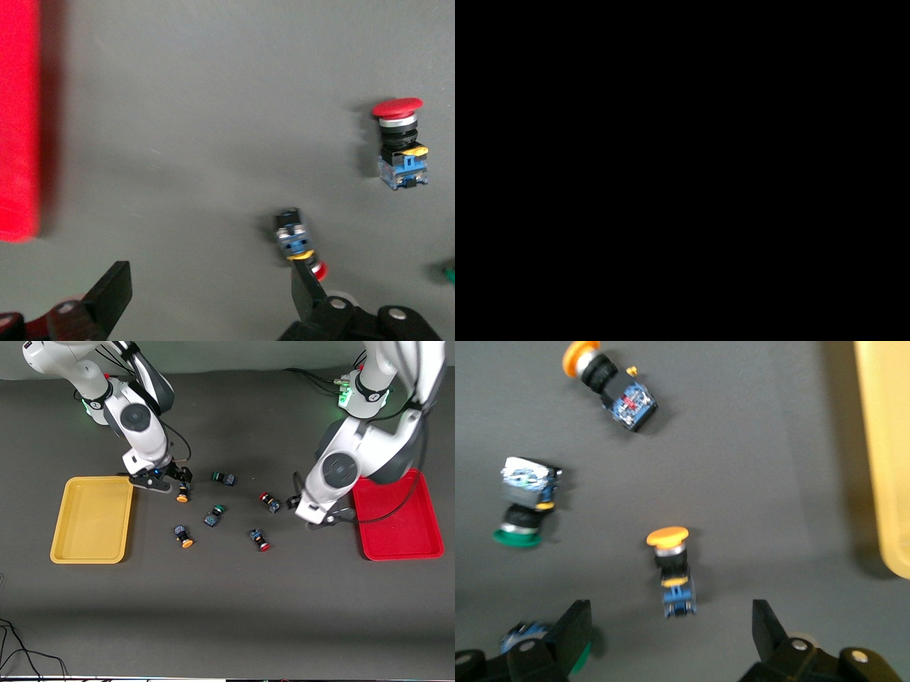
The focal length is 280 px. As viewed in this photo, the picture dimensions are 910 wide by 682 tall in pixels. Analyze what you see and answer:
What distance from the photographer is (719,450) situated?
26.1cm

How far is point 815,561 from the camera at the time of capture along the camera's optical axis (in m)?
0.280

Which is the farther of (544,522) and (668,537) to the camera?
(544,522)

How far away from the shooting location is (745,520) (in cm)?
27.3

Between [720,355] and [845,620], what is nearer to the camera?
[720,355]

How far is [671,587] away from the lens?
0.822ft

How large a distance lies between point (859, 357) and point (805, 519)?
14.2 cm

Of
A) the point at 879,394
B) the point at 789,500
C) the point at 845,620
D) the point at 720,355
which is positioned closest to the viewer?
the point at 879,394

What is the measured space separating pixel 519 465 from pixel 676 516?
14.7 cm

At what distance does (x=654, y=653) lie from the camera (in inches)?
11.88

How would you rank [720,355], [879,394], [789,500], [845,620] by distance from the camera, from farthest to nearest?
[845,620] > [789,500] > [720,355] > [879,394]

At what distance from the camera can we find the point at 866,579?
0.283 m

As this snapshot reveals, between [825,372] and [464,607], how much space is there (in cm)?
43.0

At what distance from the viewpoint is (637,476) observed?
26.6cm

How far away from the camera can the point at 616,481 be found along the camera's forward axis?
266 millimetres

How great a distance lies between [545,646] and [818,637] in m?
0.287

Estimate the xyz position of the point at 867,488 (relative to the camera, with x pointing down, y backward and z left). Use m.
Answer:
(-0.023, -0.264, -0.176)

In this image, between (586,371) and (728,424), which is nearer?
(586,371)

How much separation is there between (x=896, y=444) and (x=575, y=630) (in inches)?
11.84

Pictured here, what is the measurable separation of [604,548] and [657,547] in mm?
64

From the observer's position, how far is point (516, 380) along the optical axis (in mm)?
250

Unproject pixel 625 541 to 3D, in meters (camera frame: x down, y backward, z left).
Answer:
(0.029, -0.278, 0.060)

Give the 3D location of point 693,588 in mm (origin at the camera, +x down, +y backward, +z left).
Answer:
(76, -274, -9)
